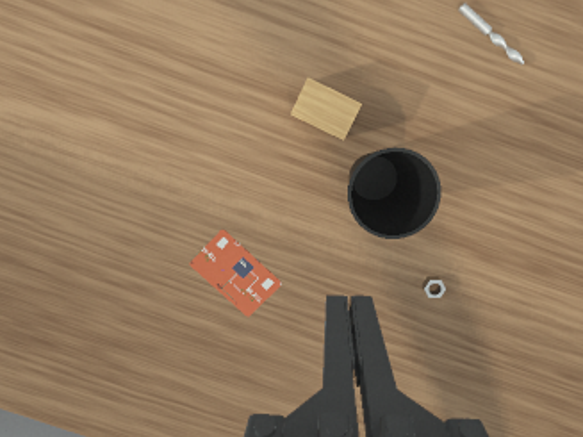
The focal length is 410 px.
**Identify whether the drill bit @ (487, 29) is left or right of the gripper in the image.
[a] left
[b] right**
b

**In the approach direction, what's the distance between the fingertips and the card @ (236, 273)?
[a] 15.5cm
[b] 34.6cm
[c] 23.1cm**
c

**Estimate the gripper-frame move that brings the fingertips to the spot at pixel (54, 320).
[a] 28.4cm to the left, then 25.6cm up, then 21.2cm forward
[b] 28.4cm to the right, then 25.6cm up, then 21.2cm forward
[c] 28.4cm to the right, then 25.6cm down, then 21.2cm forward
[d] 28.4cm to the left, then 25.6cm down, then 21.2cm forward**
d

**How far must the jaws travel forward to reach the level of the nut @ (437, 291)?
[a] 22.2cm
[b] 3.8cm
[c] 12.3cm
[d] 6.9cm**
a

